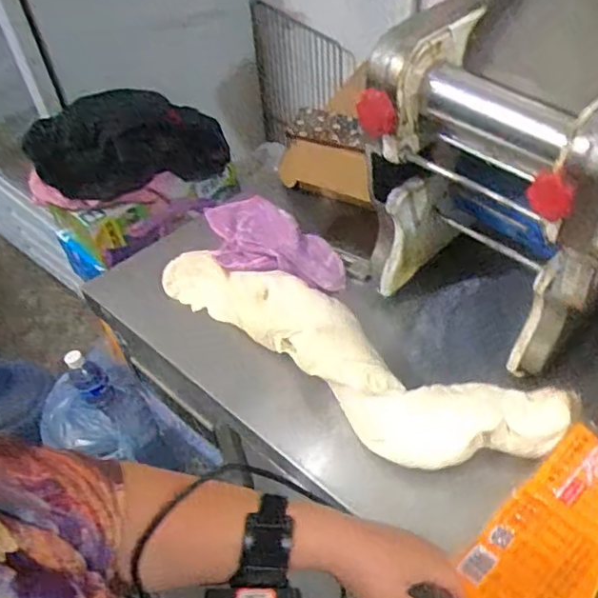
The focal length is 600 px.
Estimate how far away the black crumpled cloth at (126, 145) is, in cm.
116.5
